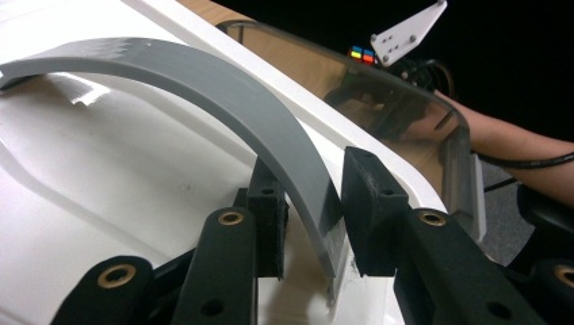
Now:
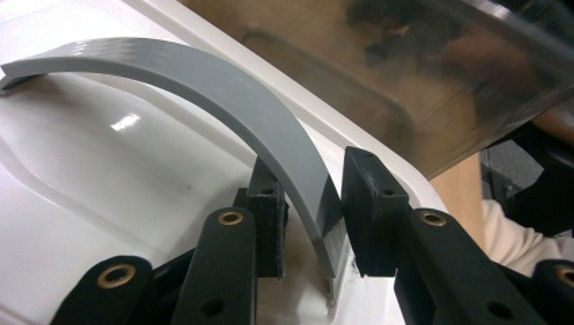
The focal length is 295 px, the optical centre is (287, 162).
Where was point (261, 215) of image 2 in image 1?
on the gripper
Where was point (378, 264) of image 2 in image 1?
on the gripper
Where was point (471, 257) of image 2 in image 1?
on the gripper
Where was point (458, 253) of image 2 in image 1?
on the gripper
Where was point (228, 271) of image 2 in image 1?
on the gripper
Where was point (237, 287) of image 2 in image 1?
on the gripper
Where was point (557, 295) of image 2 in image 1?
on the gripper
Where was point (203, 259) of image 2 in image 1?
on the gripper
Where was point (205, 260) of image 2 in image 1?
on the gripper
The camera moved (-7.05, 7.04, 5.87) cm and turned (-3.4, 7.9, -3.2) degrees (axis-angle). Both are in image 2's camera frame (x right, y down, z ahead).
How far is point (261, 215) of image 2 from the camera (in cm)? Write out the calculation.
In image 1: it moves with the camera, so can't triangulate
Estimated depth ≈ 7.4 cm
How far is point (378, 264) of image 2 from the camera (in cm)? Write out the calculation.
In image 1: it moves with the camera, so can't triangulate
Estimated depth ≈ 8.0 cm
